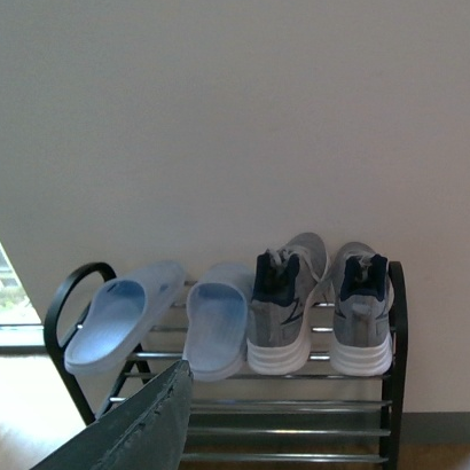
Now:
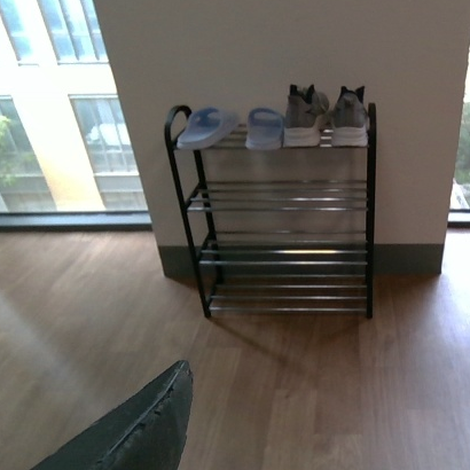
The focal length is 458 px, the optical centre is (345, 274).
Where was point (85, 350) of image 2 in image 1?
hidden
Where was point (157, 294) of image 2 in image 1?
hidden
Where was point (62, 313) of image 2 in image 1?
hidden
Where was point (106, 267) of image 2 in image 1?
hidden
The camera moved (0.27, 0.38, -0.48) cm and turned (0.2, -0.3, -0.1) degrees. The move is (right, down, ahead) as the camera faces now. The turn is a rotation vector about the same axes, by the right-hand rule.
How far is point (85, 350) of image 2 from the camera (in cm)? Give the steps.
Same point in image 1: hidden, so can't triangulate
Estimated depth ≈ 120.4 cm
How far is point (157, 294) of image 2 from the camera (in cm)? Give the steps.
Same point in image 1: hidden, so can't triangulate
Estimated depth ≈ 142.2 cm
